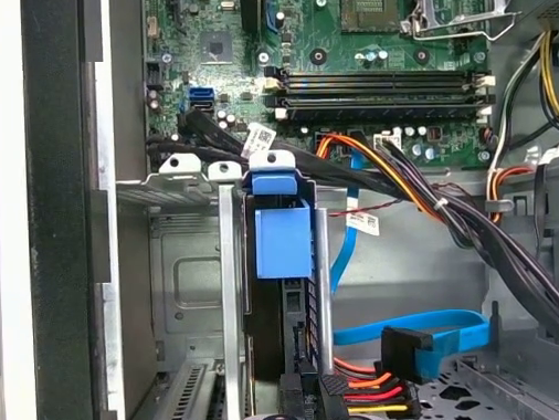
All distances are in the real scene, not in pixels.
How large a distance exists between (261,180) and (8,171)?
24.5 centimetres

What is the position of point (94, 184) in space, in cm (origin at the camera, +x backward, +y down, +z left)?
(-15.1, -0.9, 6.3)

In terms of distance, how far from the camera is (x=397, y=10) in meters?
0.318

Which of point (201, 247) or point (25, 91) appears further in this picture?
point (201, 247)

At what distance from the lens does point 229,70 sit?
1.015 ft

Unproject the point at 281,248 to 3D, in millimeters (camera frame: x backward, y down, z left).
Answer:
(-165, 14, -1)

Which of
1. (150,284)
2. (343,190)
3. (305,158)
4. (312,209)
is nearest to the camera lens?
(312,209)

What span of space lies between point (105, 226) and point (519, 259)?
21.0 centimetres

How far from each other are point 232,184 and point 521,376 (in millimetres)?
252

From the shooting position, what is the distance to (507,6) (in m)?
0.301

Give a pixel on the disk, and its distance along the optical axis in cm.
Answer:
(282, 245), 16.5 cm

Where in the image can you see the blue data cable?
[419, 332]

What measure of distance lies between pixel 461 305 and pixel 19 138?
35.1cm

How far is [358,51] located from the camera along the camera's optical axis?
31.6 cm

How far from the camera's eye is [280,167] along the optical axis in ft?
0.540

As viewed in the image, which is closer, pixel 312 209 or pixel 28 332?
pixel 312 209

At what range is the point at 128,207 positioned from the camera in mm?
257

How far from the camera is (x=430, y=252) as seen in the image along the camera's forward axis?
1.092 feet

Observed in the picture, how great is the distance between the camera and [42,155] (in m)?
0.145
